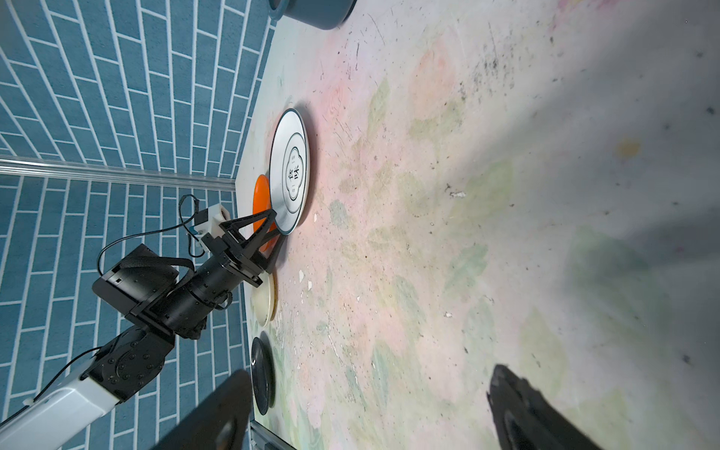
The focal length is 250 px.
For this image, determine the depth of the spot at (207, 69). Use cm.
56.8 cm.

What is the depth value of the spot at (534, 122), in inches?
5.3 in.

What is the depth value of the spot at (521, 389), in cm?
7.8 cm.

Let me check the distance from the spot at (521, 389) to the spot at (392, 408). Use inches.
7.3 in.

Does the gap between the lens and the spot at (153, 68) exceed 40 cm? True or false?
True.

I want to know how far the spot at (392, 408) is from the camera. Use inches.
9.1 in.

